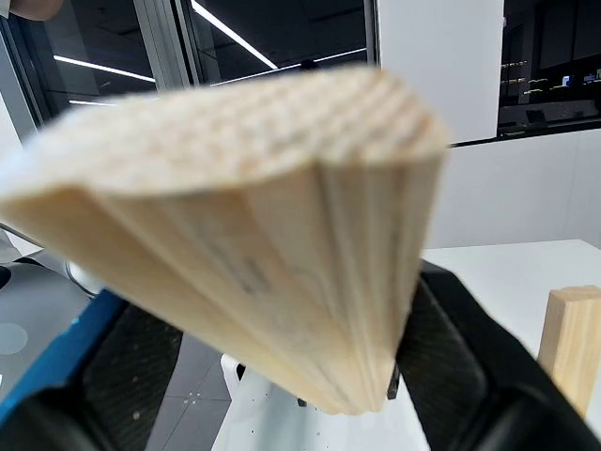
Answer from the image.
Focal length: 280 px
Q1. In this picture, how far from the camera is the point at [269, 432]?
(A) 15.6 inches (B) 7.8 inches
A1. (A)

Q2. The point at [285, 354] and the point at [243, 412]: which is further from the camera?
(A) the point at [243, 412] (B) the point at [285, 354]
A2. (A)

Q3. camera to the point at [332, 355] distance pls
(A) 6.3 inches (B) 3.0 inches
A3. (B)

